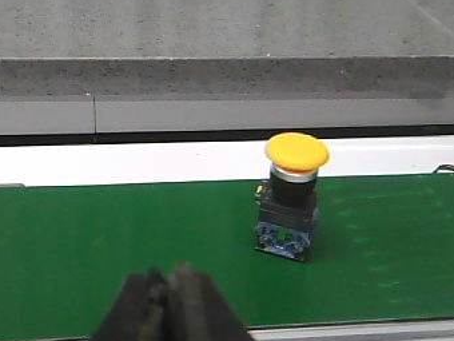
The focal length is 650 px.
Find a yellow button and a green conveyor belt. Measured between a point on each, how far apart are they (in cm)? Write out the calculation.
Yellow button: pixel (295, 151), depth ≈ 40.3 cm
Green conveyor belt: pixel (8, 262), depth ≈ 41.2 cm
Offset across the image ≈ 19.2 cm
Depth offset = 41.2 - 40.3 = 0.9 cm
Straight-line distance = sqrt(offset across the image^2 + depth offset^2) = sqrt(19.2^2 + 0.9^2) = 19.2 cm
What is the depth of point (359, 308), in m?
0.384
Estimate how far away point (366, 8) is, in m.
0.759
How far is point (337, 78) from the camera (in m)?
0.650
